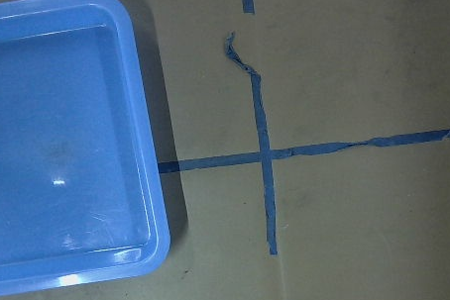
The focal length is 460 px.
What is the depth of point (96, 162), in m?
0.457
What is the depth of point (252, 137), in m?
0.451
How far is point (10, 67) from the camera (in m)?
0.441
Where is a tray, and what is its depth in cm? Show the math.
Location: (24, 145)
Edges: (7, 2), (49, 288)
Span in pixels = √((49 − 7)² + (288 − 2)²) = 289 px
True span ≈ 26.3 cm
Depth = focal length × true span ÷ span in pixels = 460 × 26.3 ÷ 289 = 41.9 cm
